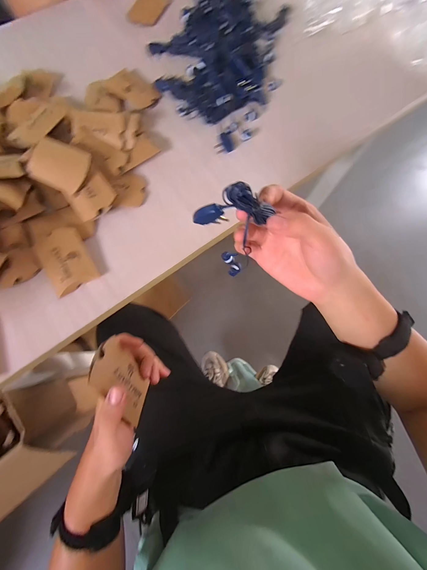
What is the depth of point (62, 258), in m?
0.314
